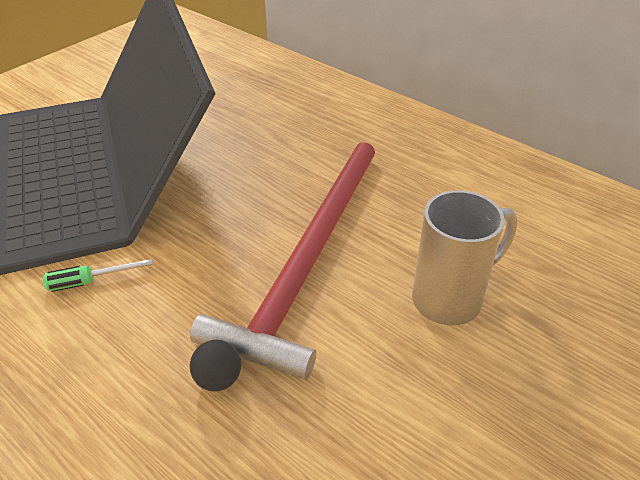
Is the laptop @ [101, 150] set back farther from the camera than the ball @ [215, 365]?

Yes

Which is nearer in depth, the screwdriver @ [82, 275] or the spot at [514, 70]?

The screwdriver @ [82, 275]

How far into the scene is the spot at [231, 304], counting from the camera? Measure in mm. A rough figure will do.

Roughly 599 millimetres

which of the mug @ [458, 261] and the spot at [508, 264] does the camera see from farther away

The spot at [508, 264]

